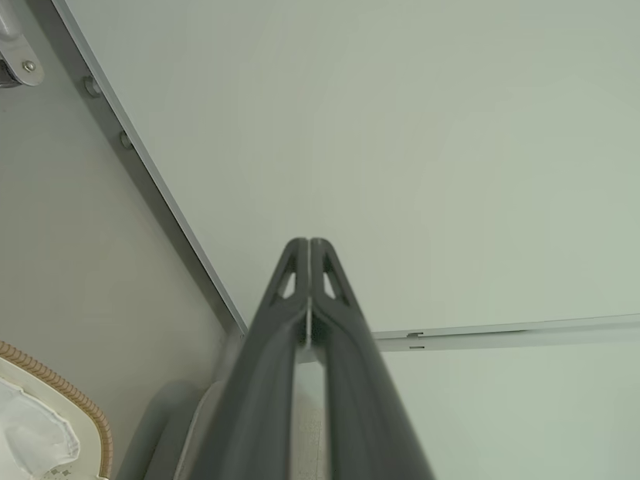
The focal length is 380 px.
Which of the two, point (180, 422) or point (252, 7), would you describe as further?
point (180, 422)

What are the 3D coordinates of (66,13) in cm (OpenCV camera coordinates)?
(-37.8, -34.0, 51.6)

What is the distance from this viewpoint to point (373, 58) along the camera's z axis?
52.0 cm

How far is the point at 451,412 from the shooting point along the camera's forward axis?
1047 millimetres

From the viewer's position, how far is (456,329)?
0.854 meters

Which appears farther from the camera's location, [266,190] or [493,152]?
[266,190]

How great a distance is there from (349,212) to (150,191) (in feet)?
1.372

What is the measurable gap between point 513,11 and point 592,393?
2.938 ft

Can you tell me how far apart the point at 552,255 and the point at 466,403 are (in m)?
0.511

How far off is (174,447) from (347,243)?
481 millimetres

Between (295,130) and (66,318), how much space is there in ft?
1.493

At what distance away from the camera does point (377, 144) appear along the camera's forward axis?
601mm

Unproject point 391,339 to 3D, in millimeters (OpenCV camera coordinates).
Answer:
(166, 232, 902)

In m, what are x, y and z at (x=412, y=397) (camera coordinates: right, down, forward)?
(0.246, 0.417, 1.023)

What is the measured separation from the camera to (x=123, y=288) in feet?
2.163

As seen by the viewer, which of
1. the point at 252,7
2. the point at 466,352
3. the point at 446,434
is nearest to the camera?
the point at 252,7

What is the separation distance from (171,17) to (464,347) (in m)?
0.863

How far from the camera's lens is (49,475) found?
1.355 feet

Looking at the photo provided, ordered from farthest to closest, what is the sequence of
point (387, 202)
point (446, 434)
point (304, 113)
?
point (446, 434), point (387, 202), point (304, 113)

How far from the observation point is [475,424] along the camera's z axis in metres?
1.066

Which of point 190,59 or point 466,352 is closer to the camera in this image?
point 190,59

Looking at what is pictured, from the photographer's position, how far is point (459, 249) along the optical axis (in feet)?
2.335

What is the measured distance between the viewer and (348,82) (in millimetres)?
545
